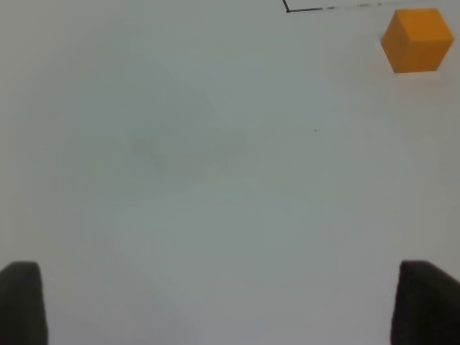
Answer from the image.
Question: i wonder if the orange block at (417,42) is wider than 2.8 cm
True or false?
Answer: true

Question: distance camera the orange block at (417,42)
I need it in cm. Just the number.
Answer: 46.5

